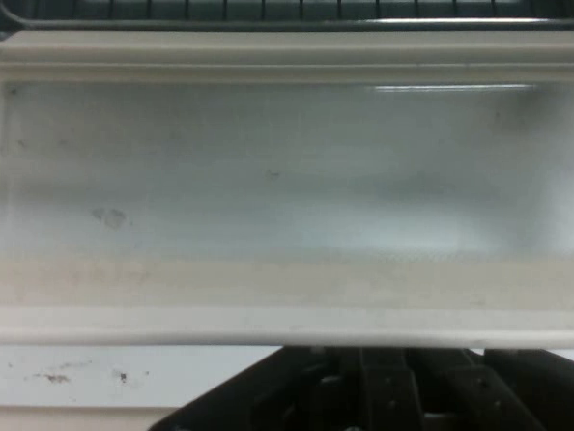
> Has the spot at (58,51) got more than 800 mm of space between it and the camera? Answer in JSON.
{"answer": false}
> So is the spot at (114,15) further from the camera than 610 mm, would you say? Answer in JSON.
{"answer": false}
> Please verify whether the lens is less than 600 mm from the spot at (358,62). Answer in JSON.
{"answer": true}
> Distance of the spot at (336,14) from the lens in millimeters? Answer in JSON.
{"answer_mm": 387}
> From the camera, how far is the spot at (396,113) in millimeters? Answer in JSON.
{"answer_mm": 369}
